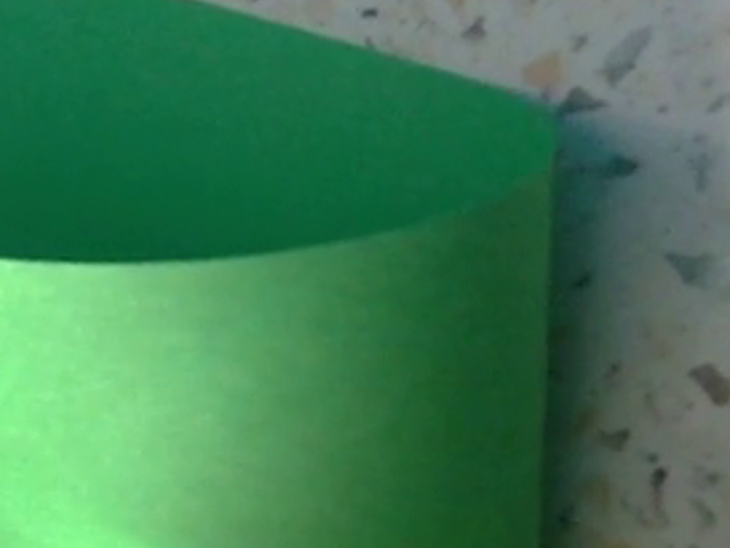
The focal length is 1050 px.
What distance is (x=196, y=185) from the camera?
94 mm

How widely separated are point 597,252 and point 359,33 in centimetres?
2.5

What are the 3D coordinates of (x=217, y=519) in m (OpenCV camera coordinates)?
(-0.013, 0.022, 0.092)

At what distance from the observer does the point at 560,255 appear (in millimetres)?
73

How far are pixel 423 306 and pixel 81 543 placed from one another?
2.25 inches

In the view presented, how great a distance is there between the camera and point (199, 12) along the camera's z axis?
0.092 m

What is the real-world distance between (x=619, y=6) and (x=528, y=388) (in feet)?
0.082

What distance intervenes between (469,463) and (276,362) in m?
0.018

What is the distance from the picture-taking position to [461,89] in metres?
0.076

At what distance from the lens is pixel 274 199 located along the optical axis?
8.8cm

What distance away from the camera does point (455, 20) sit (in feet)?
0.250

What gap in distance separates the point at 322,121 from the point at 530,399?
27mm

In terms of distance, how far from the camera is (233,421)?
0.086 m

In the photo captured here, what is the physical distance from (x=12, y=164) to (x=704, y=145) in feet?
0.251

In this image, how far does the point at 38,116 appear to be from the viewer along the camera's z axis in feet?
0.360

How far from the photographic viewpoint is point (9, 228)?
117 millimetres

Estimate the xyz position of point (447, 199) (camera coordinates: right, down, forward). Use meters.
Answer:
(0.006, -0.005, 0.077)

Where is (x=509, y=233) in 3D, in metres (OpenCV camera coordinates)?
(0.009, -0.002, 0.071)
